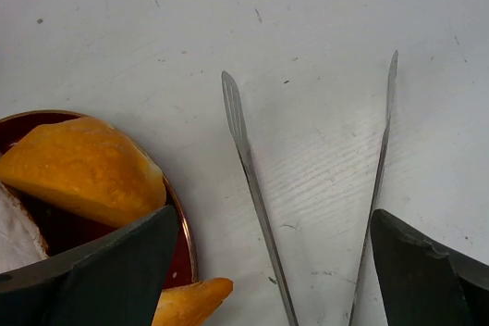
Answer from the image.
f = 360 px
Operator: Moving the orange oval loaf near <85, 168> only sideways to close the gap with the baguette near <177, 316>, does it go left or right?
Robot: Right
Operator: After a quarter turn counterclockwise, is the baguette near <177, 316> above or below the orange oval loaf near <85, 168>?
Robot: Above
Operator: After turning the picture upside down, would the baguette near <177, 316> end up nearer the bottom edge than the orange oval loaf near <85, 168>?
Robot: No
